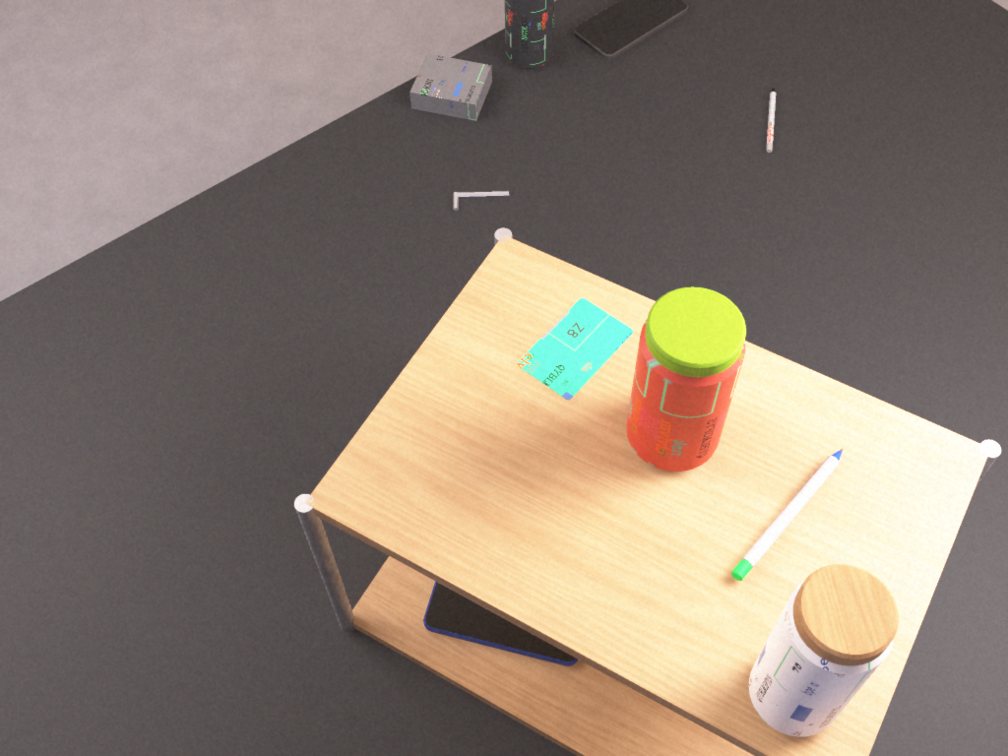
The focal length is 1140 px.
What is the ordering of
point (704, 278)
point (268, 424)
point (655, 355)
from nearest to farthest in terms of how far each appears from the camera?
point (655, 355) → point (268, 424) → point (704, 278)

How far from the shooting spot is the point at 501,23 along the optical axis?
2554mm

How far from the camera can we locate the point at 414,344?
121.7 centimetres

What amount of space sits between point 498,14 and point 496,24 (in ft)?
0.11

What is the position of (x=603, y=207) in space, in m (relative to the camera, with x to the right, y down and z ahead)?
(0.116, -0.198, 1.317)

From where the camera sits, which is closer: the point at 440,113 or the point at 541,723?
the point at 541,723

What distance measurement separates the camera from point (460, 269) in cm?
127.1

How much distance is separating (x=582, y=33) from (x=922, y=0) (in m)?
0.46

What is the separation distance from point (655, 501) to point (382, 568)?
0.33 metres

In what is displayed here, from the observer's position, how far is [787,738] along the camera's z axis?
741 mm

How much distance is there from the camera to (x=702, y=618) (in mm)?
786

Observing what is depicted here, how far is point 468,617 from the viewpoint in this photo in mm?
1029

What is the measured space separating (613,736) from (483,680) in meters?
0.12

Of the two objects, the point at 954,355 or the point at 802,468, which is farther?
the point at 954,355

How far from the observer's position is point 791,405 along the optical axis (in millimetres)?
878

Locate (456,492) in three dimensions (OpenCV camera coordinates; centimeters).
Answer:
(-3.5, 8.5, 84.1)

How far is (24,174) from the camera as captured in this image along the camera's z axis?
2.33m
